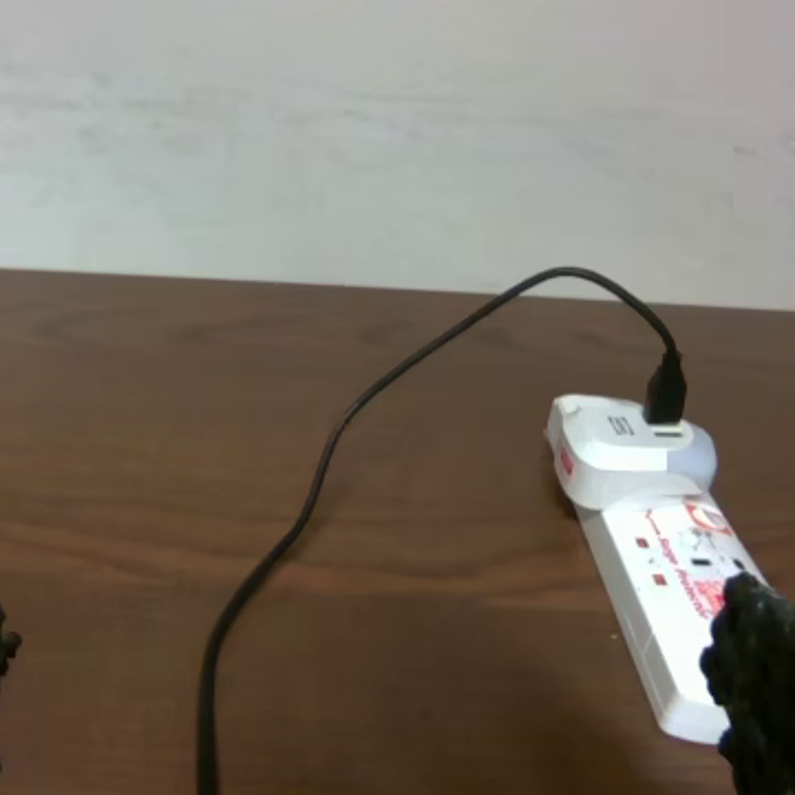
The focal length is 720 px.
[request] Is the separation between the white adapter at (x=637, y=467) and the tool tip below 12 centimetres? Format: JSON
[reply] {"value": false}
